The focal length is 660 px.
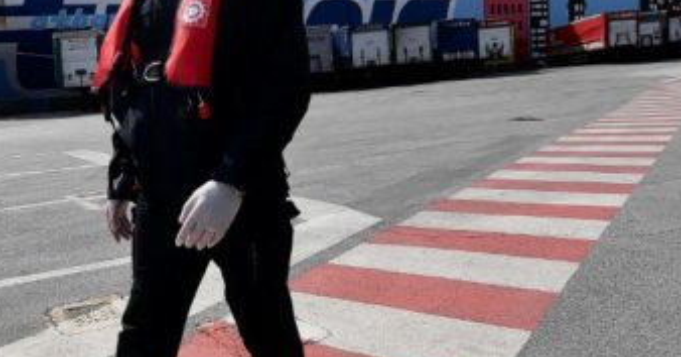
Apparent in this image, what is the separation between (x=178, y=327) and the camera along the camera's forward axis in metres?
2.11

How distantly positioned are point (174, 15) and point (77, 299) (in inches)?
111

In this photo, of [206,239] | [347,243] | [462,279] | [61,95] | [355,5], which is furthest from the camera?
[355,5]

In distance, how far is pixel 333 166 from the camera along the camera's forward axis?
9456 millimetres

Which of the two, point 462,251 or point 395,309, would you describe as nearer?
point 395,309

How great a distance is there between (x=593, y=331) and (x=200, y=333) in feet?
6.88

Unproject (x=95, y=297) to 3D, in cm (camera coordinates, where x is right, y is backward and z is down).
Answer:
(-164, -427, 79)

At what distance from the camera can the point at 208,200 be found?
6.17 feet

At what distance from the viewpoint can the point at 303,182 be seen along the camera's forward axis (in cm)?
829

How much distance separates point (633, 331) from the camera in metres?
3.64

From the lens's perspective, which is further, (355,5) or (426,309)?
(355,5)

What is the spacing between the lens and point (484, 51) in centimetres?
4005

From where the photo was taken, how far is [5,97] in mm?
28138

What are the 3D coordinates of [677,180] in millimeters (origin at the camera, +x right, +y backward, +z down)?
(3567, -7560, 12)

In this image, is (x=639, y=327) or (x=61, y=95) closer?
(x=639, y=327)

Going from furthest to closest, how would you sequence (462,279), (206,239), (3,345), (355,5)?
(355,5) → (462,279) → (3,345) → (206,239)

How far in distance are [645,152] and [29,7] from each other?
27.1 metres

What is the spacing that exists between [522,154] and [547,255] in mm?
5051

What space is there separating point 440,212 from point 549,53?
45.5 metres

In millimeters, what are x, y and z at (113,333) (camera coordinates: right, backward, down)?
(-1287, -3638, 878)

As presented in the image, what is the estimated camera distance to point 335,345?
352 cm

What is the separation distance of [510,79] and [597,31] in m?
16.7

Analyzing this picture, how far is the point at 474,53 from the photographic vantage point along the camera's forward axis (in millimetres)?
39501
